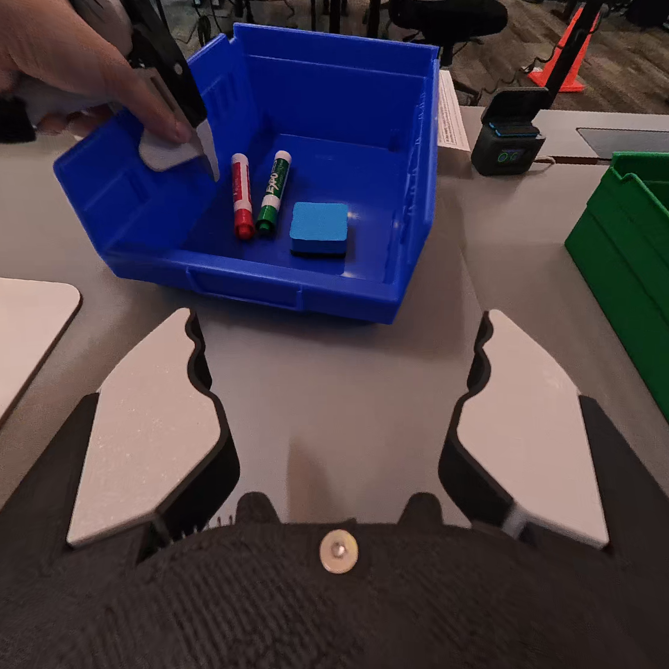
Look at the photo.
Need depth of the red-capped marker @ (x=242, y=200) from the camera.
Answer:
300mm.
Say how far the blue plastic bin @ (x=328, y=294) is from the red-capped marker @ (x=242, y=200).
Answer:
155mm.
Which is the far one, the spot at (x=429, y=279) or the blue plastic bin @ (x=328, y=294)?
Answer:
The spot at (x=429, y=279).
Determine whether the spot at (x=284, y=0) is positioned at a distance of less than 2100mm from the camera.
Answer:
No.
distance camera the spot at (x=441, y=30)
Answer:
1623mm.
